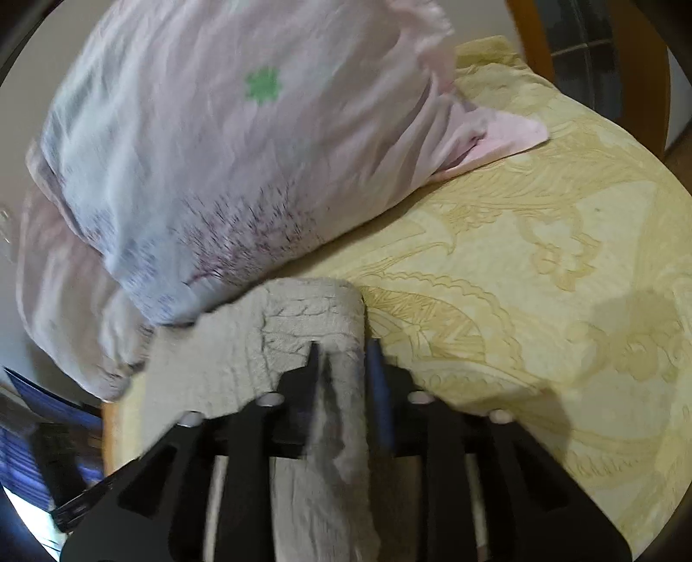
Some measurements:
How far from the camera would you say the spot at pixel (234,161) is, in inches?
5.6
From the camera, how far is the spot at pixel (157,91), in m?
0.109
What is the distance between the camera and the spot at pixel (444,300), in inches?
5.8
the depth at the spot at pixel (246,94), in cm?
12.0
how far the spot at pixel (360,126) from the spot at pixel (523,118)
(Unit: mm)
152
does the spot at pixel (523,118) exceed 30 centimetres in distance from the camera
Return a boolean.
false
